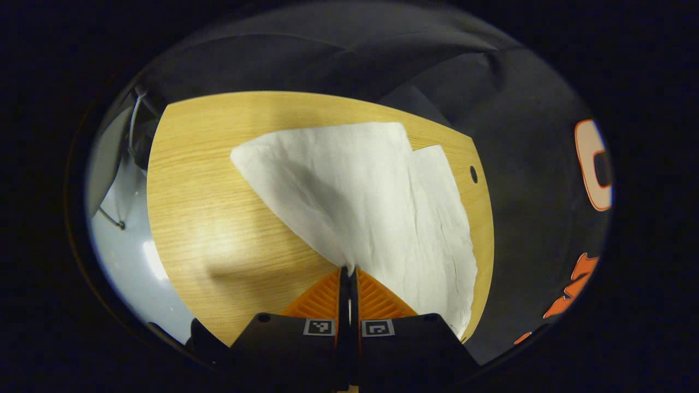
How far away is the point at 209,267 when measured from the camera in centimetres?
9.2

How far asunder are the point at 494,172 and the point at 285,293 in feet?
1.976

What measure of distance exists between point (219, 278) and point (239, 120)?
156mm

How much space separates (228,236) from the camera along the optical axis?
10.7 cm

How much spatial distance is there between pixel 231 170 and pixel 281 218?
0.061m

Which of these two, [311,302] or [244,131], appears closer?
[311,302]

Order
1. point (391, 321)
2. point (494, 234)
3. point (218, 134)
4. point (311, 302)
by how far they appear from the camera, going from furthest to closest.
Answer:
point (494, 234) > point (218, 134) > point (311, 302) > point (391, 321)

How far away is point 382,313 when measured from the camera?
0.072 m

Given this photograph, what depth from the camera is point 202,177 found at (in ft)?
0.335

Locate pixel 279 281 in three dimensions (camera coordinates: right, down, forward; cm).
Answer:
(-5.5, 7.4, 11.8)

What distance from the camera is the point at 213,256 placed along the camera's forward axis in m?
0.097

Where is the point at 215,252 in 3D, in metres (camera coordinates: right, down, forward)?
(-0.102, 0.046, 0.098)

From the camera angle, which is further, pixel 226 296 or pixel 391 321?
pixel 226 296

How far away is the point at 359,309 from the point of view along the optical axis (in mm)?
76

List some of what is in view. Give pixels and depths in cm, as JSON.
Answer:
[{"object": "wooden table", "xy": [218, 218], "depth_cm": 10.5}]

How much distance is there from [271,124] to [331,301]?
167mm

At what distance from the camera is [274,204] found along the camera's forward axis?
0.413 ft

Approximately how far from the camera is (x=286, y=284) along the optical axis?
12.0cm
